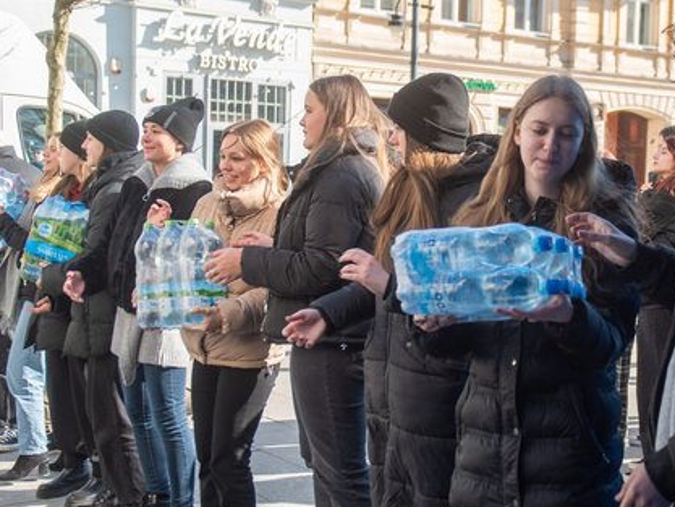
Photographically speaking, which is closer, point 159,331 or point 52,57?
point 159,331

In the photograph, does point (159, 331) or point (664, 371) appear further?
point (159, 331)

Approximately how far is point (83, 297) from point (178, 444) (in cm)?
92

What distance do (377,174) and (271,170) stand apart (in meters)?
0.67

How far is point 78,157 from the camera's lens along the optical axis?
6098 millimetres

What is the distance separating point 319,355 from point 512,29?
25.5 m

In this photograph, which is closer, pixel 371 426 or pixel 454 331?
pixel 454 331

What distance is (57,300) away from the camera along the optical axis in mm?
5743

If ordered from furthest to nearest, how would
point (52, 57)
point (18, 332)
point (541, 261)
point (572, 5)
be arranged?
point (572, 5) → point (52, 57) → point (18, 332) → point (541, 261)

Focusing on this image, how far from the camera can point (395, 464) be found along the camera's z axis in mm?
3195

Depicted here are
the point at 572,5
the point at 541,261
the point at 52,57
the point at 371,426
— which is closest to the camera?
the point at 541,261

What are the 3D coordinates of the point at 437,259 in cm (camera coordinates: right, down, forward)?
(24, 2, 259)

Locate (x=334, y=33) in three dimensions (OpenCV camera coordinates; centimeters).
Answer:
(-7, -524, 2550)

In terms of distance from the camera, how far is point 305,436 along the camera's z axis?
4463 millimetres

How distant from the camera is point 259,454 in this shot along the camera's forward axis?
7.03m

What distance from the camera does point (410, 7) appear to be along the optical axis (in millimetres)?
26543

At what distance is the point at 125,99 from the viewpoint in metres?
22.4

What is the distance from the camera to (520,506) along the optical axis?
2.68m

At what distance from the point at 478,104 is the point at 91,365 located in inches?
908

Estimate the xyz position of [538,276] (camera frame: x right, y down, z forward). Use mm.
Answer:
(457, 52, 2418)

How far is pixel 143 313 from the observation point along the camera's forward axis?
451 cm

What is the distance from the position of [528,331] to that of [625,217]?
447 millimetres

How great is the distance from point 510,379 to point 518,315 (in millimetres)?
363
